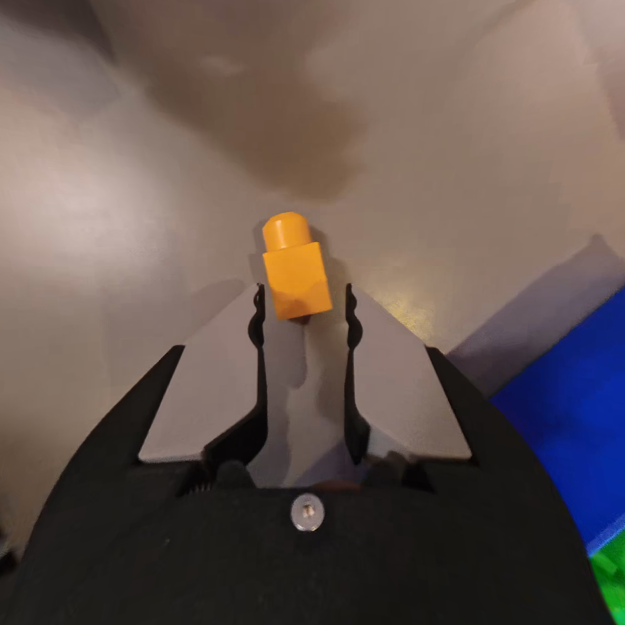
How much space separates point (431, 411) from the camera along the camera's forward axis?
0.073 meters

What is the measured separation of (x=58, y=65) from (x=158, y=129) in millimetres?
66

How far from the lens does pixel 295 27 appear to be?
0.177 metres

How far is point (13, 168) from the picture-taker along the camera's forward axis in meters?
0.170

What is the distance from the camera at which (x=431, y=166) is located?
0.190 meters

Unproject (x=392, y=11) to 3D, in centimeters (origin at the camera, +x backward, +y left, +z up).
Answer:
(-18.1, -4.9, 18.7)

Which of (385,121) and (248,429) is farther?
(385,121)

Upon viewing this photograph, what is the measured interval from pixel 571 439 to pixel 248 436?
6.16 inches

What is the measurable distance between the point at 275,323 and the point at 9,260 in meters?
0.167

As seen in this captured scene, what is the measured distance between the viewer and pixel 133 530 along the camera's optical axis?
47mm

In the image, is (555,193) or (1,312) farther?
(555,193)

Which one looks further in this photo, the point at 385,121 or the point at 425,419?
the point at 385,121

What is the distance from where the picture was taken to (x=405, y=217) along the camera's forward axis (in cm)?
19.1

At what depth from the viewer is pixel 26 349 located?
177mm

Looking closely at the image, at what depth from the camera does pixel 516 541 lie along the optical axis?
0.164ft

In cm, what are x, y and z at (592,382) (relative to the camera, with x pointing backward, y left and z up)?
(-15.7, -14.9, -3.7)

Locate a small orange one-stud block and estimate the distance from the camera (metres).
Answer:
(295, 279), 0.126 metres

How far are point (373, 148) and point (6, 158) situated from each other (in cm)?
22.3
